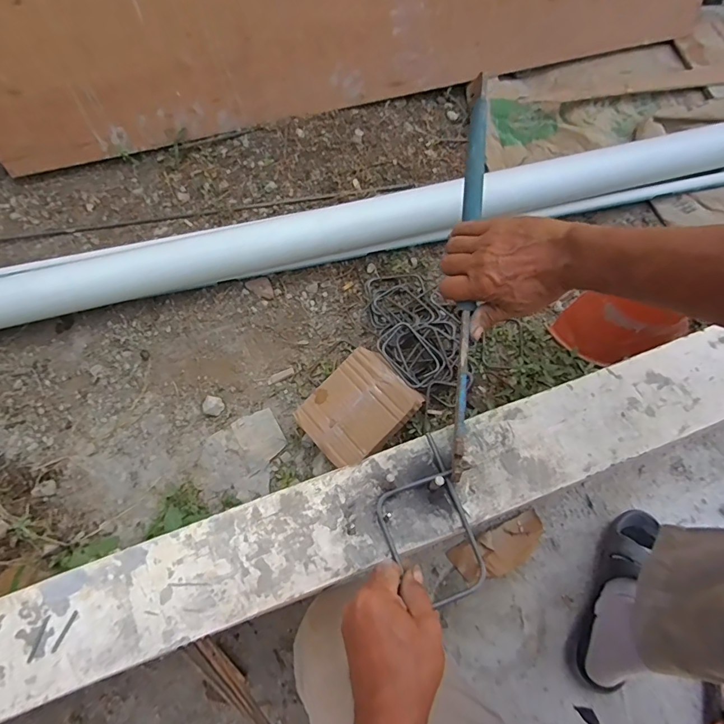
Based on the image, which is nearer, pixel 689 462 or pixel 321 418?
pixel 321 418

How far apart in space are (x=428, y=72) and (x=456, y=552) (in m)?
1.04

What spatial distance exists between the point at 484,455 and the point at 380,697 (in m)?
0.23

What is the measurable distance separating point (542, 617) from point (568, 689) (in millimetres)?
99

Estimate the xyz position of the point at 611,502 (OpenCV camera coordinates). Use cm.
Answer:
(45.8, 25.9, 81.9)

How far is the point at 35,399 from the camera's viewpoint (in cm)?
81.5

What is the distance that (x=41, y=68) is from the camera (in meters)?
0.87

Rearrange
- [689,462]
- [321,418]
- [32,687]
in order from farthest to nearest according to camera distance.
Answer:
[689,462] > [321,418] > [32,687]

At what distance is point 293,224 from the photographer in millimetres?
880

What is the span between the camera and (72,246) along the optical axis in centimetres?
94.6

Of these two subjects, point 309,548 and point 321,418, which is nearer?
point 309,548

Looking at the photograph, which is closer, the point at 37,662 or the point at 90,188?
the point at 37,662

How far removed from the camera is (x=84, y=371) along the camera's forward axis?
839mm

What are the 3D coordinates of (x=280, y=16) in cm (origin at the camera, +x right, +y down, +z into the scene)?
(-16.6, -70.3, 90.8)

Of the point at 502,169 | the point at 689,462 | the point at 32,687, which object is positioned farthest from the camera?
the point at 502,169

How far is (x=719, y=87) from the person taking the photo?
1036 millimetres

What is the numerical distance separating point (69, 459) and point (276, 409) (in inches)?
14.43

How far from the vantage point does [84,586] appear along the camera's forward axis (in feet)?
1.33

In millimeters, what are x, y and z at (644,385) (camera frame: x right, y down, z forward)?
(307, 26, 486)

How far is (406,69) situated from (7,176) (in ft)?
3.09

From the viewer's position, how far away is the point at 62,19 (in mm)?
829

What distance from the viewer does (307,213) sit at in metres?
0.87

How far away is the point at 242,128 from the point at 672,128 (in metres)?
0.97
